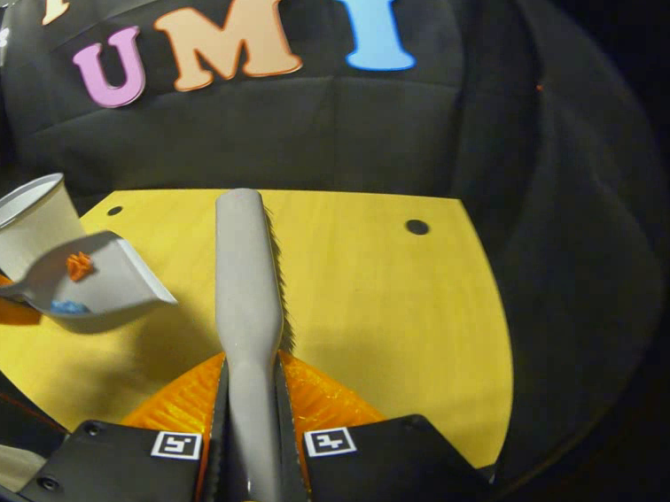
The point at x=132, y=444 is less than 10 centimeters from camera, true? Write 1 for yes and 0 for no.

1

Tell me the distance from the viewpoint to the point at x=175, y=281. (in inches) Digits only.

13.0

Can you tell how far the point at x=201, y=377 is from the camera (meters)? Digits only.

0.101

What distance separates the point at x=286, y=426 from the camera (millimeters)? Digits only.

78

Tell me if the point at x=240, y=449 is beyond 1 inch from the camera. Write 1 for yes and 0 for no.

1

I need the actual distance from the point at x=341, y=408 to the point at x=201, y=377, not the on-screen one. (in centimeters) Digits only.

5.9

